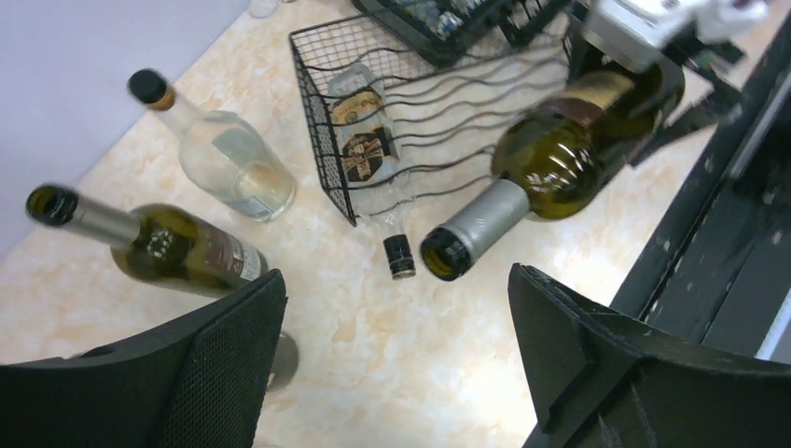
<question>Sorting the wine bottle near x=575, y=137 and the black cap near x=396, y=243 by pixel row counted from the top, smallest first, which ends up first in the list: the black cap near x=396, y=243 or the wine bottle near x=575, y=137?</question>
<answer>the wine bottle</answer>
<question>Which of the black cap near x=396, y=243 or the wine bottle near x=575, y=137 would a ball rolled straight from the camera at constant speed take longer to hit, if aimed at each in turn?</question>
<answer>the black cap</answer>
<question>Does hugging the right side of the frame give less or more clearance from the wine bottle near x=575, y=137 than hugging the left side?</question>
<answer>less</answer>
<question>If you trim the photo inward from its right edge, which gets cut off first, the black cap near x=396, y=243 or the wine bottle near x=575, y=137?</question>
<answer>the wine bottle</answer>
